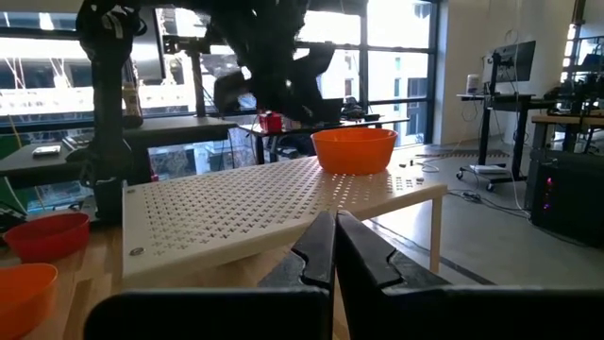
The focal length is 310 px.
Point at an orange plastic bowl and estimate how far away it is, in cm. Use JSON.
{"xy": [353, 149], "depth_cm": 37.7}
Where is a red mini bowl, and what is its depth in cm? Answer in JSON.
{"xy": [47, 239], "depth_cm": 49.7}
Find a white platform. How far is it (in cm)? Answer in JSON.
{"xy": [204, 220], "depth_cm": 26.8}
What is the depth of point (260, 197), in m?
0.321
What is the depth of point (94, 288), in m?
0.427
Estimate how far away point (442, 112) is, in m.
4.799
